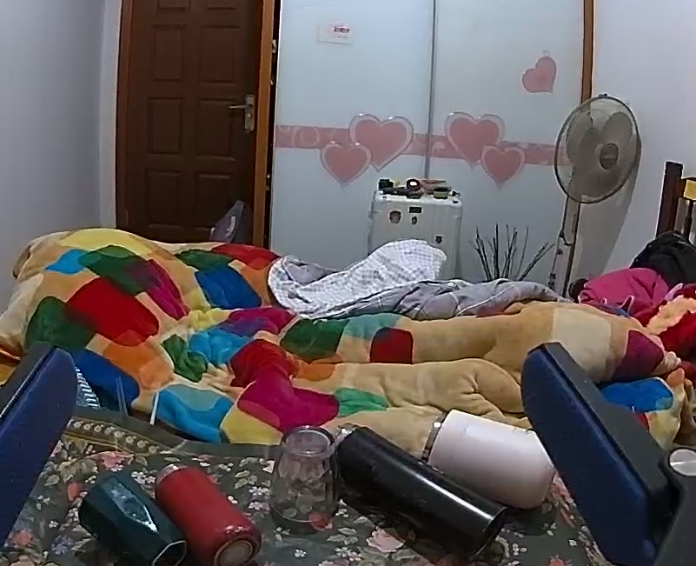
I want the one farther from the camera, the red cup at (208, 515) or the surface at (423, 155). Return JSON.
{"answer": "surface at (423, 155)"}

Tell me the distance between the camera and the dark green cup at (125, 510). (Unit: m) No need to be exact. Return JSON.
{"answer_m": 0.41}

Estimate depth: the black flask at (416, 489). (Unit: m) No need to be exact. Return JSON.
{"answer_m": 0.49}

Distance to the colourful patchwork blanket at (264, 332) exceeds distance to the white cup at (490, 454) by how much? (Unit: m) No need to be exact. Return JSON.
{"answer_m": 0.52}

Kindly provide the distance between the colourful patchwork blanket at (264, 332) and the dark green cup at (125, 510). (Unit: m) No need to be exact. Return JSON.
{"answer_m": 0.63}

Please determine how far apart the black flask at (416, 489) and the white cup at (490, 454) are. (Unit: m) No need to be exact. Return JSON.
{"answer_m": 0.08}

